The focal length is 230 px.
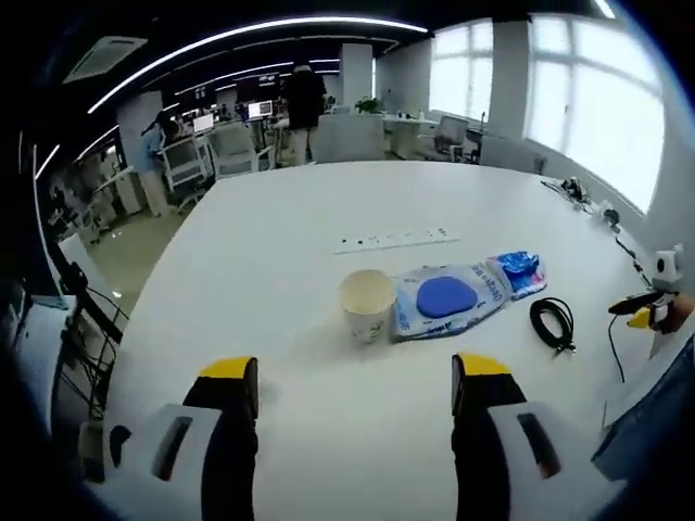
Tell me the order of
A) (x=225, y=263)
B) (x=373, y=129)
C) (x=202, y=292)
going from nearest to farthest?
(x=202, y=292) → (x=225, y=263) → (x=373, y=129)

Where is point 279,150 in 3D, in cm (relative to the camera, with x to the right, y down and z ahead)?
(-107.5, -154.5, 289.1)

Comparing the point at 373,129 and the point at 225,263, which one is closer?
the point at 225,263

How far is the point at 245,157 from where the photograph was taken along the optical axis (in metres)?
1.782

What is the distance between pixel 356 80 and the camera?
14.268 feet

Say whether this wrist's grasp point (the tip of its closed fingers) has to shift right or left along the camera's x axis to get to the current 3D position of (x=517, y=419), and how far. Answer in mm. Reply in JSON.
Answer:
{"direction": "right", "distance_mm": 57}

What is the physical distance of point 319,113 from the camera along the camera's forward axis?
212.7cm

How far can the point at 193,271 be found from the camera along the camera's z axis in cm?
39.6

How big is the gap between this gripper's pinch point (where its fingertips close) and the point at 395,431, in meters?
0.170

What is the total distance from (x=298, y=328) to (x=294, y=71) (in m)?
2.644

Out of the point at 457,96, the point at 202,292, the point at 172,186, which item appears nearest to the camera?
the point at 202,292

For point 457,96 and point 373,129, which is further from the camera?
point 457,96

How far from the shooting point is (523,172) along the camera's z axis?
1.194m

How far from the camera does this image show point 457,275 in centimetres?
37.6

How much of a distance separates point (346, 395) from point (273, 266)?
10.65 inches

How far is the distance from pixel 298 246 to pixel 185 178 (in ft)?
8.484

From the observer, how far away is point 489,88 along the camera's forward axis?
2082mm

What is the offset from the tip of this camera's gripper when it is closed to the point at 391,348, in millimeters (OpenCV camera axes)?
(51, 70, 163)

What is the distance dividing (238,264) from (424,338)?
364 mm

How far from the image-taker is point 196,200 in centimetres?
239.2

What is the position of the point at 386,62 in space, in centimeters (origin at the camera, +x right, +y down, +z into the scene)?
(83.1, -525.2, 442.0)

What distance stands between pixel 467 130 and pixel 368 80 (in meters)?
3.604

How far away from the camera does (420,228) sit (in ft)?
1.685

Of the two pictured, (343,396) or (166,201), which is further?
(166,201)

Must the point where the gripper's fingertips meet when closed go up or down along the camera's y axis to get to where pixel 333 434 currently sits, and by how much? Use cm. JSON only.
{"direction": "down", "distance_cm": 14.4}

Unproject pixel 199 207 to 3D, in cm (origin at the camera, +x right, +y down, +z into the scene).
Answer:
(-52.6, -17.1, 63.2)

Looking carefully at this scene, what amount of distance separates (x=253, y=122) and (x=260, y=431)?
138.06 inches
